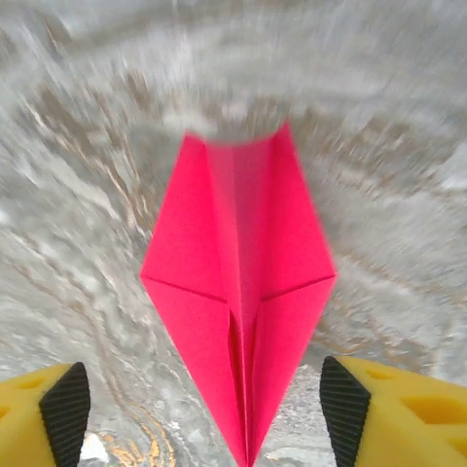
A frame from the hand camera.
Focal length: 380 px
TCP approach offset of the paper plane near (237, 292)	100 mm
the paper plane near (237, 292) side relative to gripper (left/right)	right
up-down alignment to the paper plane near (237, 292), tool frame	43 mm down
